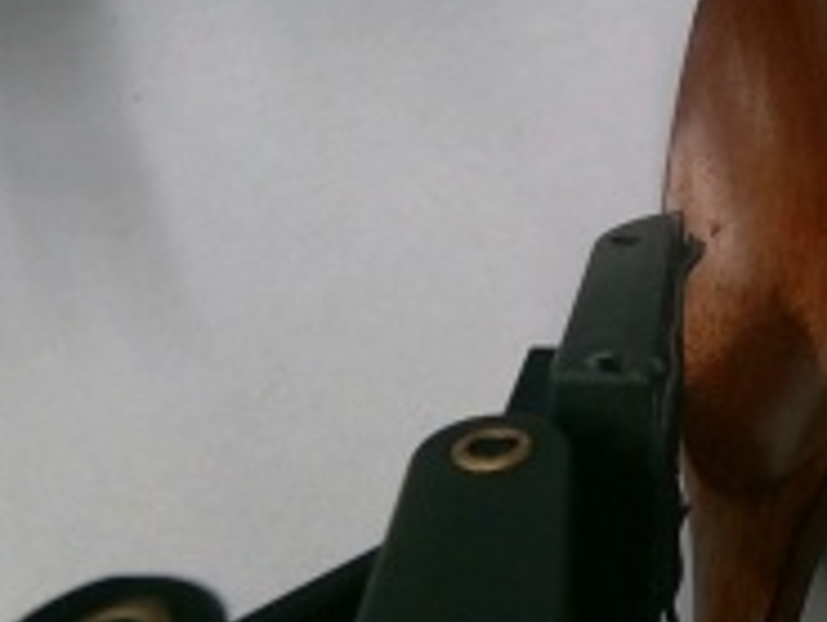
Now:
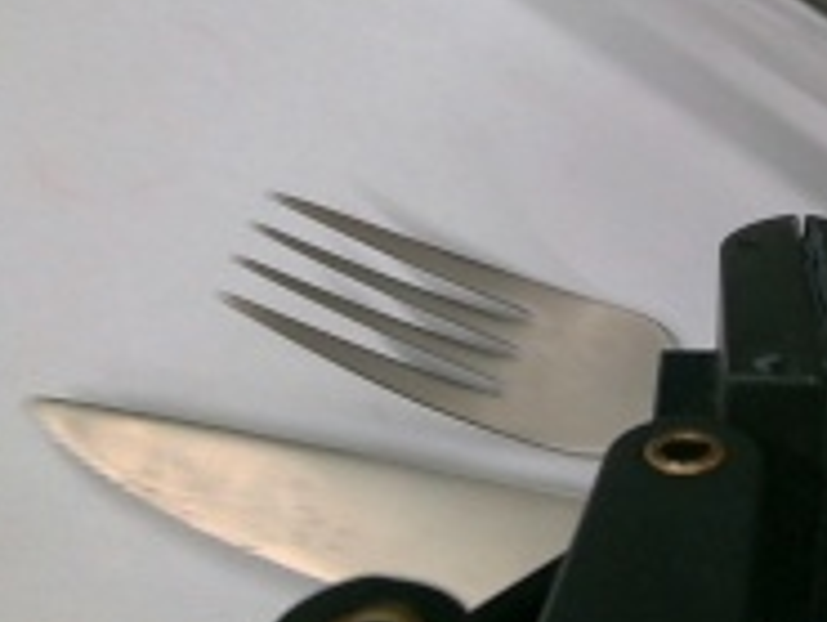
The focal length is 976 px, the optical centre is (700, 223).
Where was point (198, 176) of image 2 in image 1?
out of view
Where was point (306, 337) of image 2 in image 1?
out of view
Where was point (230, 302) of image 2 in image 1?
out of view
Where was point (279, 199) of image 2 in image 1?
out of view
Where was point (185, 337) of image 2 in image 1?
out of view
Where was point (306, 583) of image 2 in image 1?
out of view
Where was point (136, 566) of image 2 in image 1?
out of view
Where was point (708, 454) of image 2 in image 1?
on the gripper
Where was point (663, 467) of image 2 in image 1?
on the gripper
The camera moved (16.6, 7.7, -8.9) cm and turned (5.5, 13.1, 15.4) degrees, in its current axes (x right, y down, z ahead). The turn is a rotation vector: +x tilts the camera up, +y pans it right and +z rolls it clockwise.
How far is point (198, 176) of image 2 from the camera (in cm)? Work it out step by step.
In image 1: out of view, so can't triangulate
Estimated depth ≈ 16.9 cm
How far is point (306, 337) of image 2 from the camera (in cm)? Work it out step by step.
In image 1: out of view, so can't triangulate
Estimated depth ≈ 15.2 cm
